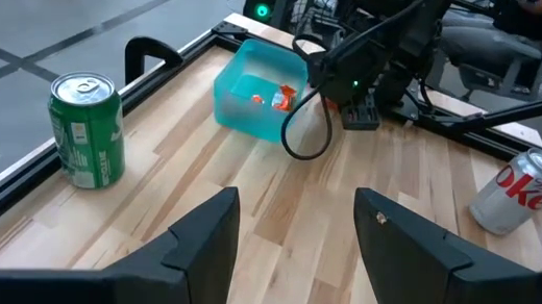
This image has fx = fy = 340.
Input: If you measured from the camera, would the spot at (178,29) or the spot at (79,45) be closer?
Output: spot at (79,45)
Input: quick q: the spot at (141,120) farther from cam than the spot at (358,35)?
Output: Yes.
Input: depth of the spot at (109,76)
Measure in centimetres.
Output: 195.8
